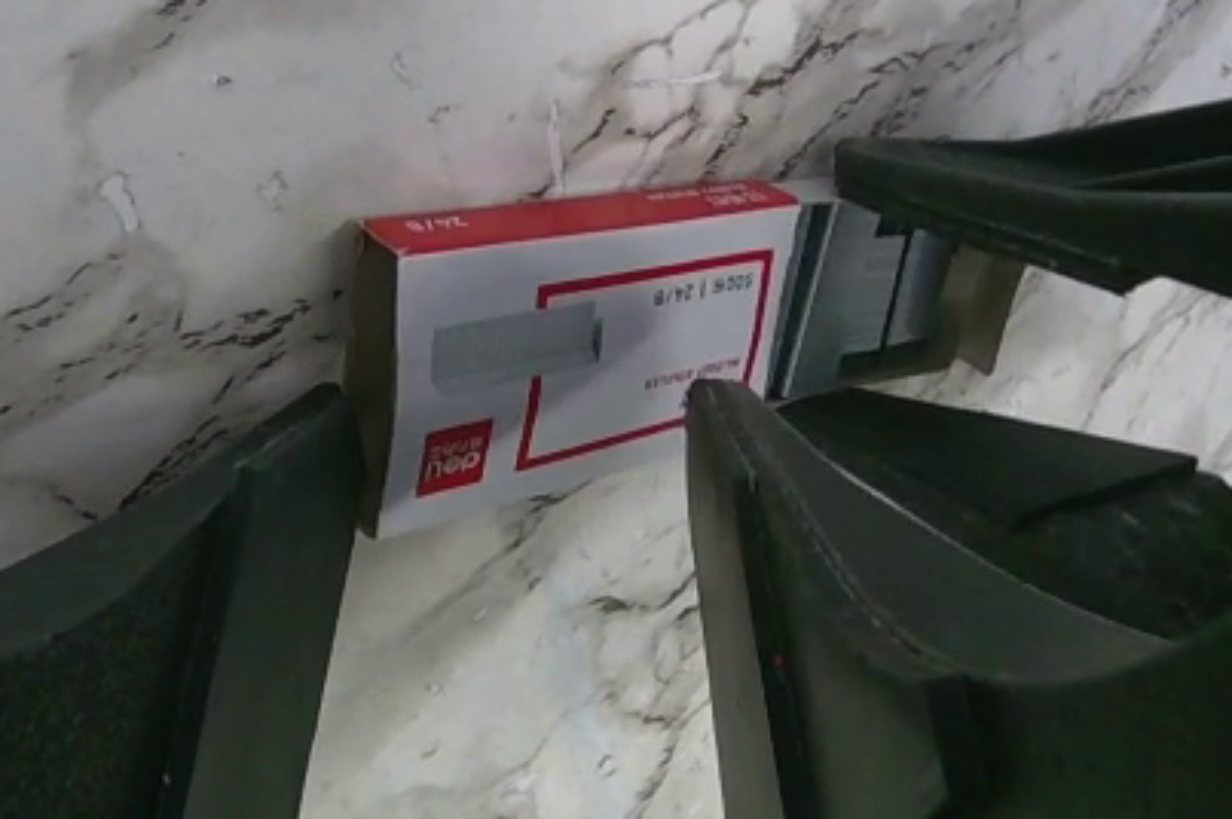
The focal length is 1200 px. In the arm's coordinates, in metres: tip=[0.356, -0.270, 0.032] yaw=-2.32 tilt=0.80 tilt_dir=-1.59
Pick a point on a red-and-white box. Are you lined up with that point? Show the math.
Red-and-white box: pixel (536, 340)
Where the gripper would land if it went straight down: (501, 395)
Offset right in the picture ≈ 0.005 m
Offset up in the picture ≈ 0.006 m
Picture right, in the arm's axes = (cos(yaw), sin(yaw)) = (cos(-2.32), sin(-2.32)) = (-0.681, -0.732)
Picture up, in the arm's axes = (-sin(yaw), cos(yaw)) = (0.732, -0.681)
Move = offset right × picture right + offset up × picture up = 0.005 × (-0.681, -0.732) + 0.006 × (0.732, -0.681) = (0.001, -0.008) m
New position = tip + move = (0.356, -0.270) + (0.001, -0.008) = (0.357, -0.278) m
Distance to move = √(0.001² + (-0.008)²) = 0.008 m
Lined up (within 0.02 m)? 0.008 < 0.02, so yes
